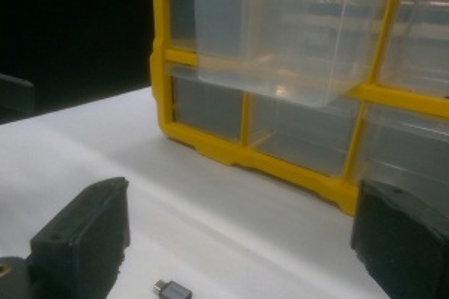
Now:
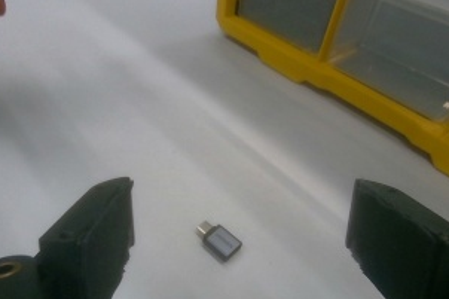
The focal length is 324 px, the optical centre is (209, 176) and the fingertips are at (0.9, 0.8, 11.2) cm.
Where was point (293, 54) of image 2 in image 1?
[222, 144]
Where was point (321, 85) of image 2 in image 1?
[248, 164]
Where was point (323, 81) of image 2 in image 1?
[248, 161]
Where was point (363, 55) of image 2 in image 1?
[276, 138]
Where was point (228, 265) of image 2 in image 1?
out of view
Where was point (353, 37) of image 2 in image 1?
[265, 126]
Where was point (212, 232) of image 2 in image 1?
[166, 287]
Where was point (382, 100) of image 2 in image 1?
[294, 168]
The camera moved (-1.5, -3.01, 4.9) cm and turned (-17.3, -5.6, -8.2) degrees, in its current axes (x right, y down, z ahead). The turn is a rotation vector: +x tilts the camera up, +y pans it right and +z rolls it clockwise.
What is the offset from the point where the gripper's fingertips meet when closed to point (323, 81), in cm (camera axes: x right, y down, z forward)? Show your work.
In image 1: (248, 161)
Lens distortion: small
With the camera's turn undone = (248, 161) rotated by (17.3, 5.6, 8.2) degrees = (293, 66)
Parallax in x = 293 - 323 = -30 px
Pixels from centre = 293 - 209 = 84 px
Depth = (focal length × move right - pixels from centre × move ahead) / parallax = (324 × (-1.5) - 84 × 4.9) / (-30) = (-486 - 411.6) / (-30) = -897.6 / (-30) = 29.9 cm
Right of the camera ≈ 10.6 cm
Down from the camera ≈ -8.9 cm
From the fingertips = (right, down, depth) - fingertips = (10.6, -8.9, 29.9) - (0.9, 0.8, 11.2) = (9.7, -9.7, 18.7) cm
Would the fingertips close on that exact spot? no
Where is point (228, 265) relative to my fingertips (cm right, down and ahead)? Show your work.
In image 1: out of view, so can't triangulate
Depth by eye ≈ 18.4 cm
Right of the camera = (x - centre x) × depth / focal length = (228 - 209) × 18.4 / 324 = 1.1 cm
Down from the camera = (y - centre y) × depth / focal length = (265 - 176) × 18.4 / 324 = 5.1 cm
From the fingertips = (right, down, depth) - fingertips = (1.1, 5.1, 18.4) - (0.9, 0.8, 11.2) = (0.2, 4.3, 7.2) cm
Would the fingertips close on that exact spot? no
